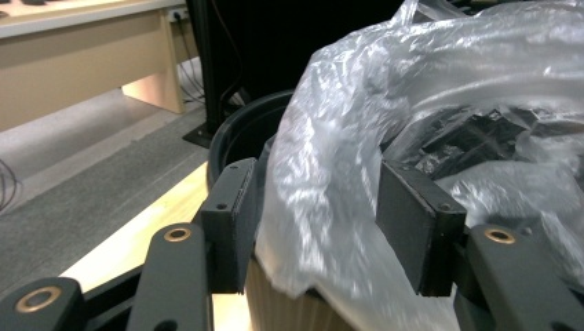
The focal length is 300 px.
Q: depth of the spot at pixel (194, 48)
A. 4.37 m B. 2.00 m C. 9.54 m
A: B
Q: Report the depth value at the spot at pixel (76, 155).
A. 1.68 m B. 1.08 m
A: A
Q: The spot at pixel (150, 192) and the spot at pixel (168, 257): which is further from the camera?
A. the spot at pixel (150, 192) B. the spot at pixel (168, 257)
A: A
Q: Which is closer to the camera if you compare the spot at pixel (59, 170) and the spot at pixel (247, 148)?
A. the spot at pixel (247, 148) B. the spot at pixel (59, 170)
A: A
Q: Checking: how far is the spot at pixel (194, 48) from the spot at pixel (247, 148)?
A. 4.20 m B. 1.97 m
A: B
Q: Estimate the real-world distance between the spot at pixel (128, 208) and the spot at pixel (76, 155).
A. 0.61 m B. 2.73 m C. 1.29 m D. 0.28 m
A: A
